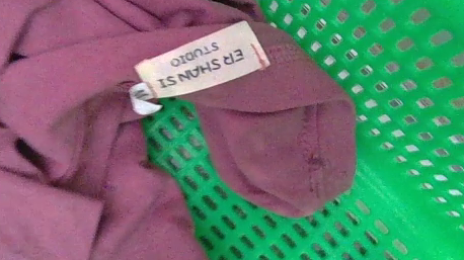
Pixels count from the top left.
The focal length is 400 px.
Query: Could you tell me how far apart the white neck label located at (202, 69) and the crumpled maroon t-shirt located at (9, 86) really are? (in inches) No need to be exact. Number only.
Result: 3
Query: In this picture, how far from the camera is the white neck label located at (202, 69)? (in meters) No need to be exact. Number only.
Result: 0.13
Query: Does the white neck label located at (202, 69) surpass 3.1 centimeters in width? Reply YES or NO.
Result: NO.
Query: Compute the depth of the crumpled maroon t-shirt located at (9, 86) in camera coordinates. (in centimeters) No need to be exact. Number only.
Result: 13
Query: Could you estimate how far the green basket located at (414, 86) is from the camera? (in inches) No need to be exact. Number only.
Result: 5
